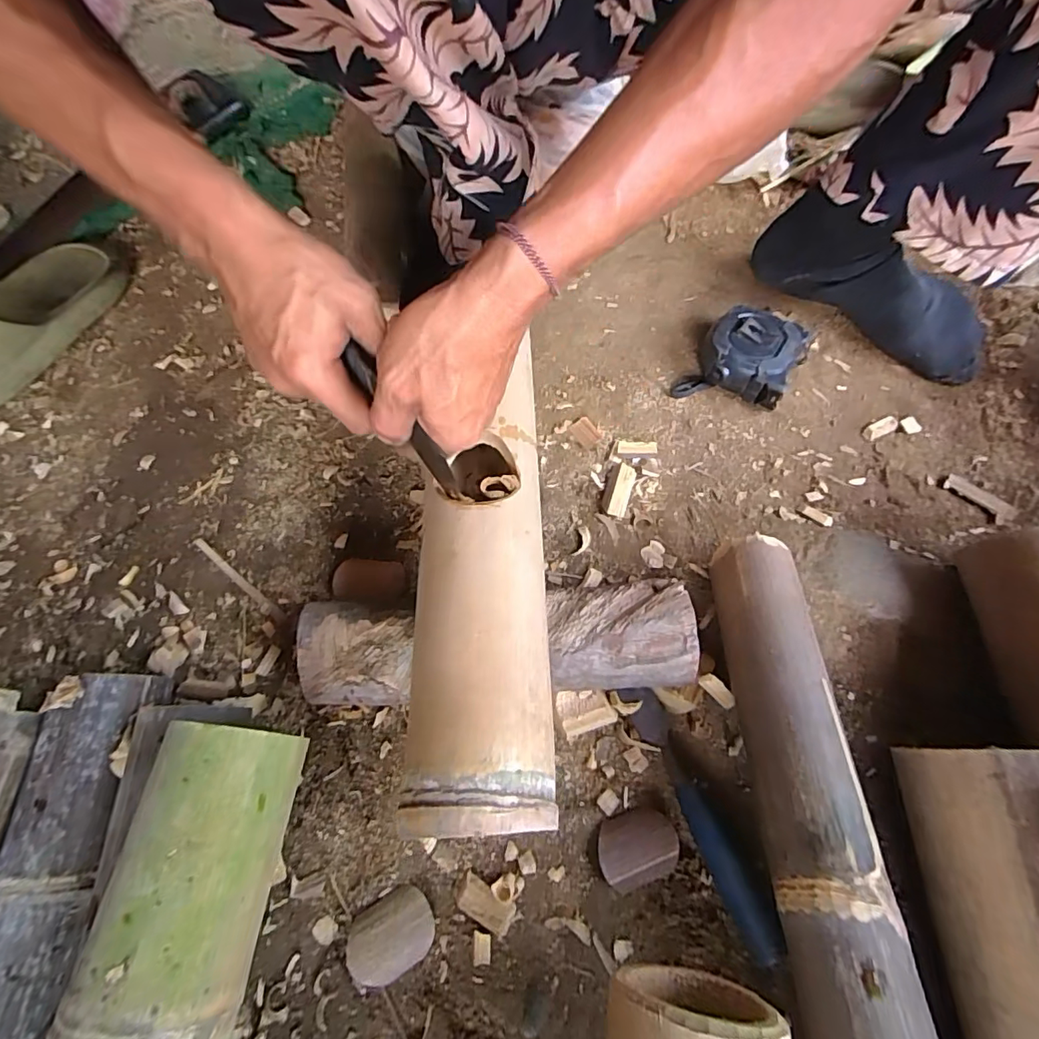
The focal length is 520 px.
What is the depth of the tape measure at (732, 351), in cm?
48.0
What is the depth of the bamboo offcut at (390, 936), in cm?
33.4
